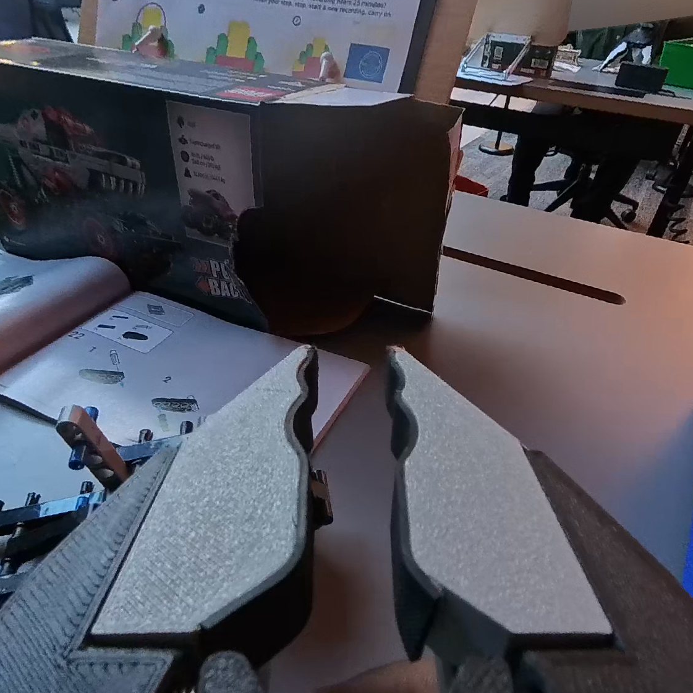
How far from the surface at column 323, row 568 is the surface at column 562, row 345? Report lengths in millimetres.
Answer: It comes to 243 millimetres.
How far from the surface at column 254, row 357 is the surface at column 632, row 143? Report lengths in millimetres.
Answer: It comes to 1522 millimetres.
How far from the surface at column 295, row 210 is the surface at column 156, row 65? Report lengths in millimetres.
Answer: It comes to 140 millimetres.
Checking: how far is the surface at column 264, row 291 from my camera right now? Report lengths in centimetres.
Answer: Around 33.7 centimetres.
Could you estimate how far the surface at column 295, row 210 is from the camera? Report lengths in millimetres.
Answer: The camera is 308 millimetres from the surface at column 295, row 210.
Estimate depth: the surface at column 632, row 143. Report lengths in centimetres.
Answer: That's 144.8 centimetres.
